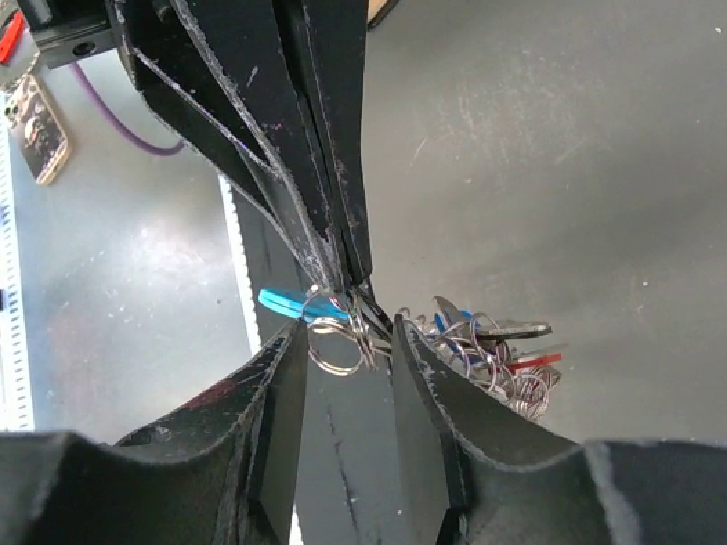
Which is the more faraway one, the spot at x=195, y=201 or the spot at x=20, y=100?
The spot at x=20, y=100

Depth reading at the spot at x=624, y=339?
35.5 centimeters

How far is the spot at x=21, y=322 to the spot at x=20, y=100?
29.1 centimeters

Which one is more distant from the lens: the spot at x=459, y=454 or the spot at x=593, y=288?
The spot at x=593, y=288

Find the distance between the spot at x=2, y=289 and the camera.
69.7 centimeters

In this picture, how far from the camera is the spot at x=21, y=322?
67.1 centimeters

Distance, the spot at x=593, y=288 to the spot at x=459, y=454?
32.8 centimeters

